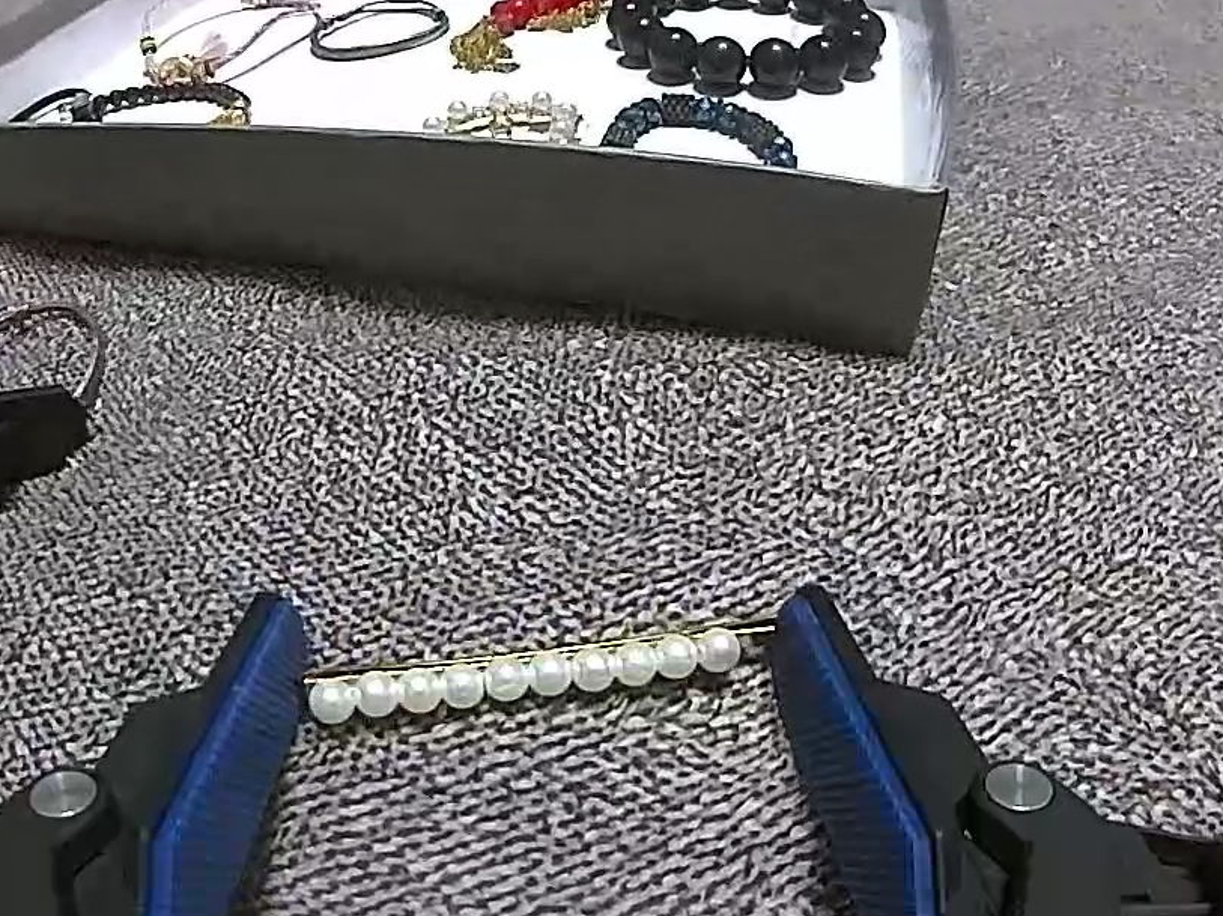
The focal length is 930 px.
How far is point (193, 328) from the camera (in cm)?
18.7
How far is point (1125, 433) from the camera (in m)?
0.142
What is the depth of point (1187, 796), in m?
0.093
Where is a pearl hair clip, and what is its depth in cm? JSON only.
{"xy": [713, 649], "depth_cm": 11.6}
